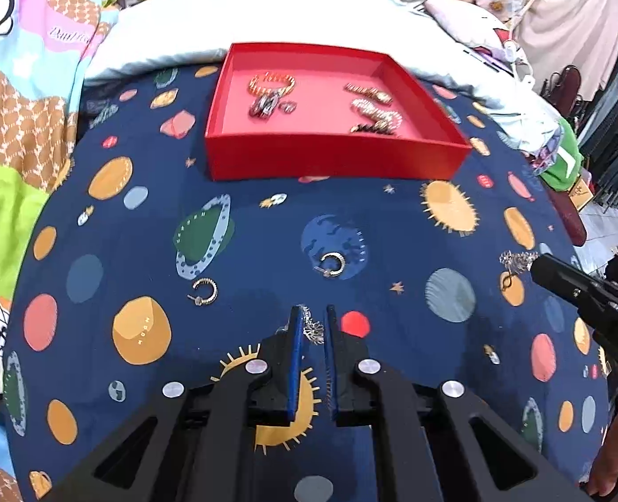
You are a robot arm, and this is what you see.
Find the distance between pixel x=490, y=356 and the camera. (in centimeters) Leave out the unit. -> 17.4
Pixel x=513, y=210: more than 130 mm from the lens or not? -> Yes.
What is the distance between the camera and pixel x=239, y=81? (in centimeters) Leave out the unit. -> 30.9
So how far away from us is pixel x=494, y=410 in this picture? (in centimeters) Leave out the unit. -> 15.2
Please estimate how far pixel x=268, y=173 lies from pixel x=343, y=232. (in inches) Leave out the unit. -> 3.1
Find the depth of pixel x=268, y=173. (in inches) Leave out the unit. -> 8.7
